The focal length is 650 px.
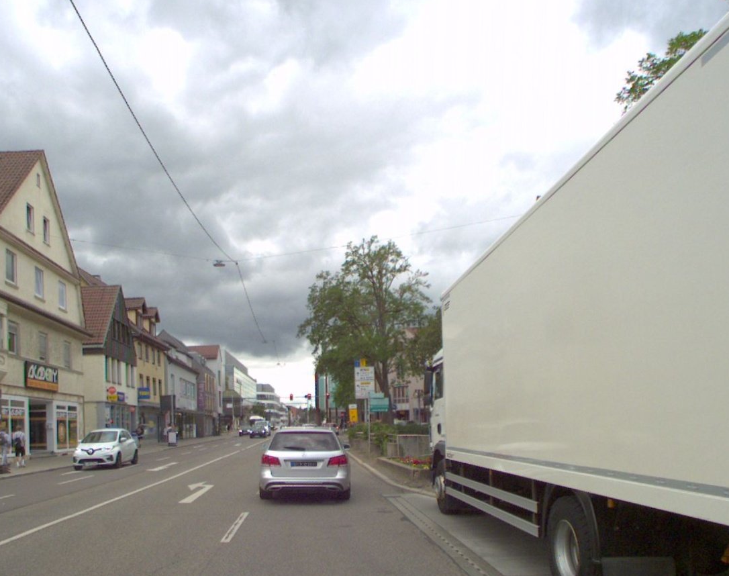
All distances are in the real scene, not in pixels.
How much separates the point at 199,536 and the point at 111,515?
292cm

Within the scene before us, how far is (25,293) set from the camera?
30.2 metres

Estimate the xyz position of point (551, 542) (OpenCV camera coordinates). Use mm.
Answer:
(1639, 2230, 5662)

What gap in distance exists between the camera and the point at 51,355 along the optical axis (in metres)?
32.4

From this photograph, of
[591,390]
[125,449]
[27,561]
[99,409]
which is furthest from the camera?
[99,409]

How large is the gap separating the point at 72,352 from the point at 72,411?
3335mm

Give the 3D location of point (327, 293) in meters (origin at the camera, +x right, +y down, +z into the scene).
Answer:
(-3.17, 0.61, 51.88)

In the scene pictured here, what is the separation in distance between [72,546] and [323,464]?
16.9ft

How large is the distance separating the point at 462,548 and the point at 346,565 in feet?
5.93

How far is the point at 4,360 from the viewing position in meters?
26.9

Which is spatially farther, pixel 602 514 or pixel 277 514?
pixel 277 514

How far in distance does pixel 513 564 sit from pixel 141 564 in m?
3.95

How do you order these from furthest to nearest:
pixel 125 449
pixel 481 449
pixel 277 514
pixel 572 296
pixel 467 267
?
pixel 125 449, pixel 277 514, pixel 467 267, pixel 481 449, pixel 572 296

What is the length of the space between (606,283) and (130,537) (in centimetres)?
649

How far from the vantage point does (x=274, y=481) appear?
11443 mm

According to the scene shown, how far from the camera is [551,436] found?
222 inches

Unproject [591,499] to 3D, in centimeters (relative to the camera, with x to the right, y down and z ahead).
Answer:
(174, 162, 505)

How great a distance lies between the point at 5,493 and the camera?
14390 millimetres

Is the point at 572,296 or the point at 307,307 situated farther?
the point at 307,307

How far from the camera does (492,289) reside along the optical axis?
7475 mm

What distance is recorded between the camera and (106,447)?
23397 millimetres

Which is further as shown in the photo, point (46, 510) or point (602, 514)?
point (46, 510)

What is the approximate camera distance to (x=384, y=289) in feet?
177
